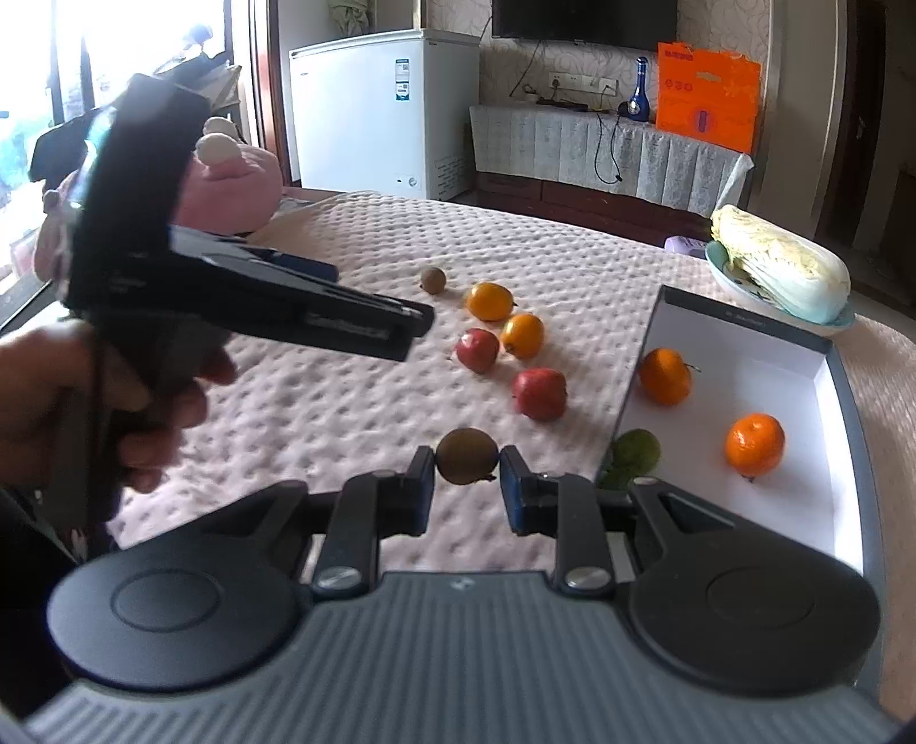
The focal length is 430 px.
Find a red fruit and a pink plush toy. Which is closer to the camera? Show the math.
Red fruit: pixel (539, 391), depth ≈ 25.4 cm
Pink plush toy: pixel (233, 182), depth ≈ 45.2 cm
Comparison: 25.4 < 45.2
Answer: red fruit
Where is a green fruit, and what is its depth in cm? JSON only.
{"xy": [637, 450], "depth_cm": 21.3}
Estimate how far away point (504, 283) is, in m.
0.414
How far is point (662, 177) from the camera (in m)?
1.465
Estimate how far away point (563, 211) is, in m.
1.766
